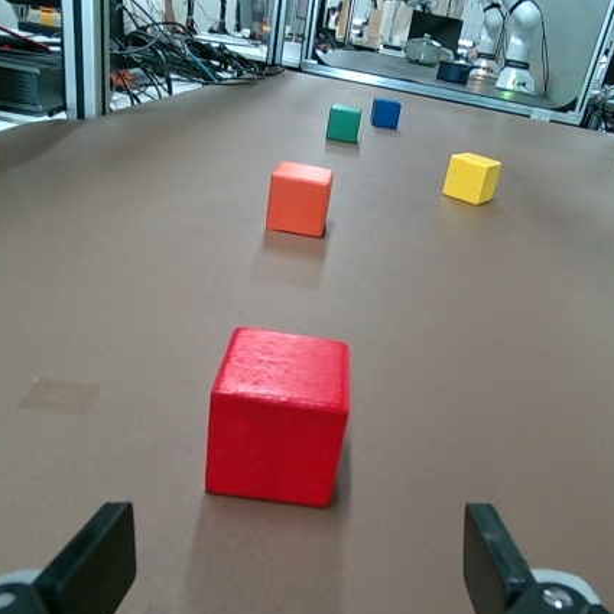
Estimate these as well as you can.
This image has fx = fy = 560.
(1) need width of the block @ (280, 389)
Report lengths in inches.
Solution: 1.9 inches
(2) will need to grip the yellow cube @ (473, 175), how wide is it
Report lengths in inches.
Solution: 2.4 inches
(3) Which is closer to the camera if you compare the block @ (280, 389) and the blue cube @ (386, 110)?
Solution: the block
(4) How far is the block @ (280, 389) to the blue cube @ (386, 110) (inches)?
Solution: 39.0 inches
(5) Give the depth of the yellow cube @ (473, 175) relative to the camera. Report lengths in inches.
Solution: 26.3 inches
